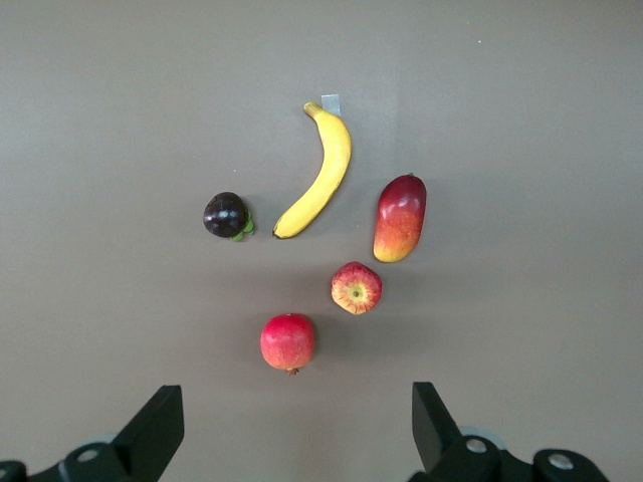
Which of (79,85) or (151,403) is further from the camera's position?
(79,85)

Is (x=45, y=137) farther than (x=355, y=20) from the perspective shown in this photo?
Yes

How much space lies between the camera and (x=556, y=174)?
21.24 inches

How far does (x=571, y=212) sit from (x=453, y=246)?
6.72 inches

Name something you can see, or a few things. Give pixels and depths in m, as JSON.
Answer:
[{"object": "apple", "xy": [355, 288], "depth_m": 0.519}]

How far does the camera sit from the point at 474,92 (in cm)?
52.6

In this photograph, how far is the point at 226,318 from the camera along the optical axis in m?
0.59

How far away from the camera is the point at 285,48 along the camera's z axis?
0.53 m

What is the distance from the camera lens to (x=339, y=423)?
61.6 cm

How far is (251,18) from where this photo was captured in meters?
0.52

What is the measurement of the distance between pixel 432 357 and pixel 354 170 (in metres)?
0.31

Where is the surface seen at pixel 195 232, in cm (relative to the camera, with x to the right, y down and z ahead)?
(-19.1, -1.9, 57.4)

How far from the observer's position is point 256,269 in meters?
0.58

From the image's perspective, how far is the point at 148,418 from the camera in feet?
0.41

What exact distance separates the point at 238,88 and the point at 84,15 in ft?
0.76

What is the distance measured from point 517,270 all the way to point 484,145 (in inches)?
7.38

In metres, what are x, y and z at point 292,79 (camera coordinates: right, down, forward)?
(-0.044, -0.228, 0.533)

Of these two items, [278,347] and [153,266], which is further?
[153,266]
